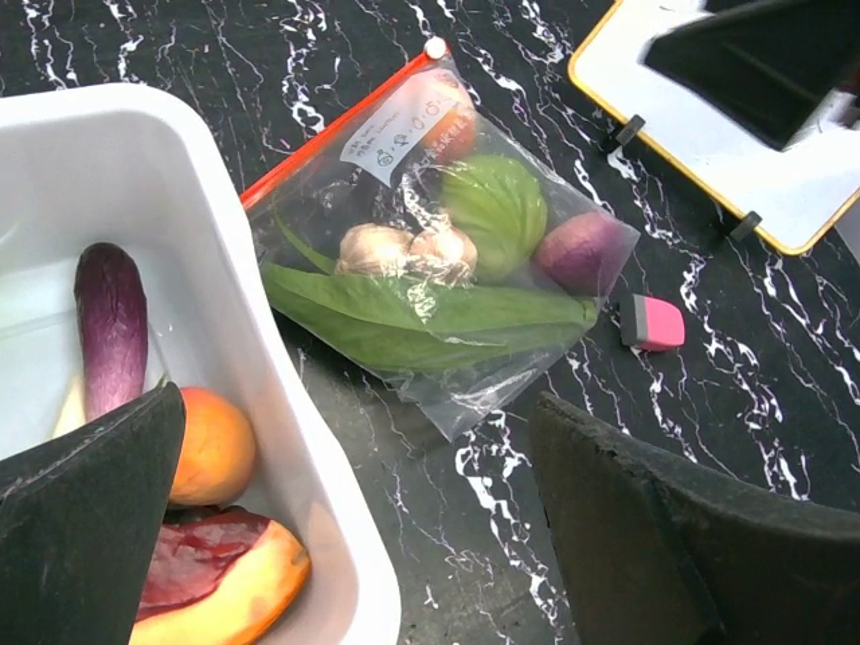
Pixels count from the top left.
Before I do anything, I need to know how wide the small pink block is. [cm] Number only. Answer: 6
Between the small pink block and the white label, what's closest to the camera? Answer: white label
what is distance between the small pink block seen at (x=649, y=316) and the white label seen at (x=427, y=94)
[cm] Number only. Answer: 27
